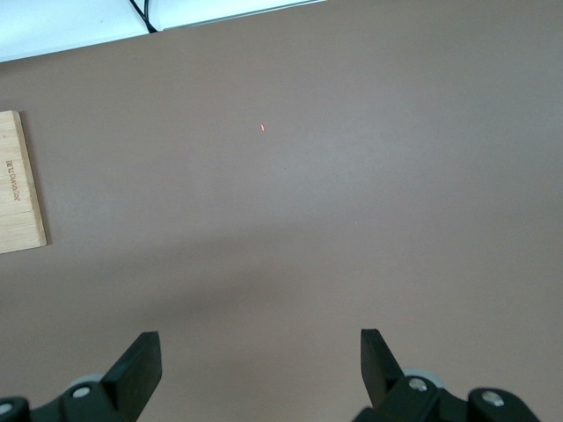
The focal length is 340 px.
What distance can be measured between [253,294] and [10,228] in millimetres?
440

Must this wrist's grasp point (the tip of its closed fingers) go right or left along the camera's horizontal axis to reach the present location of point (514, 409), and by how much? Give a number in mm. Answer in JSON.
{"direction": "right", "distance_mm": 73}

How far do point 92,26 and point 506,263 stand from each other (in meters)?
0.839

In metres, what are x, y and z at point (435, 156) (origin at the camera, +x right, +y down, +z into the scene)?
(0.265, -0.097, 0.592)

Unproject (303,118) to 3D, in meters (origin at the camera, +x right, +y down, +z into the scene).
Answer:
(0.035, -0.164, 0.592)

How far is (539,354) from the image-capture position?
1.980 ft

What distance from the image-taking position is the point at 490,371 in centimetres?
60.6

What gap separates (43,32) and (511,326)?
97.8 centimetres

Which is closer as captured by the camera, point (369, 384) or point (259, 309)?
point (369, 384)

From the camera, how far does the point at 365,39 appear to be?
585 mm

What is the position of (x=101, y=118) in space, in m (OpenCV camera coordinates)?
(-0.322, -0.167, 0.597)

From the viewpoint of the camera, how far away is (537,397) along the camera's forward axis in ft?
1.991

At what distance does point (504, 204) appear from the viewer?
593 mm

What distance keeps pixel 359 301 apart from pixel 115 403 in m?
0.537

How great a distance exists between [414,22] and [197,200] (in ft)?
1.601

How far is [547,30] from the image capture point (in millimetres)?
579

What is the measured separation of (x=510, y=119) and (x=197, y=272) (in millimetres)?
612

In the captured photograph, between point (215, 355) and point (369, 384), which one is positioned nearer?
point (369, 384)

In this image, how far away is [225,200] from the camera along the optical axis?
600mm

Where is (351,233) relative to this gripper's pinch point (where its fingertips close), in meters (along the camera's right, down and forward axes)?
(0.130, -0.023, 0.436)

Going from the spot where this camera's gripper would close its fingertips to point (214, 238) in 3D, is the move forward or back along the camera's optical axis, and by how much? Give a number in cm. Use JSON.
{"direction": "forward", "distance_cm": 43.9}

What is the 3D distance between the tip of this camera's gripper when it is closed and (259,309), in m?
0.459

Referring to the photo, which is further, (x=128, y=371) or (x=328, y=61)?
(x=328, y=61)

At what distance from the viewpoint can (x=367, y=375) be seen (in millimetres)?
139

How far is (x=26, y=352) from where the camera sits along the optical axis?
2.019 ft
